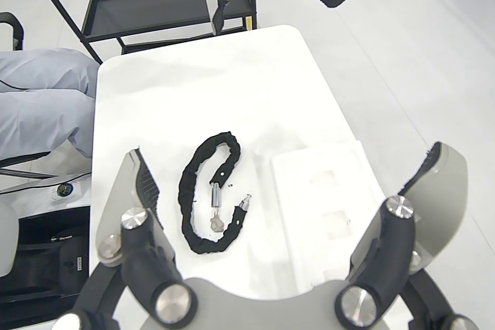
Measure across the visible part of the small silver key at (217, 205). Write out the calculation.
Real size ≈ 9.6 cm
Opposite edges: (217, 184), (217, 232)
Apparent size = 232 - 184 = 48 px
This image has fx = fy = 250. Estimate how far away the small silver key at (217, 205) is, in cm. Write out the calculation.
Distance from the camera = focal length × real size / apparent size = 250 × 9.6 / 48 = 50.0 cm
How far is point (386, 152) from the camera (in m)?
1.278
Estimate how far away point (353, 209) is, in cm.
48.4
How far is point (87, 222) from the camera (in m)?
0.787
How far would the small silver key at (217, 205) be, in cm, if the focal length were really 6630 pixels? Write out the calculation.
Distance from the camera = focal length × real size / apparent size = 6630 × 9.6 / 48 = 1326.0 cm
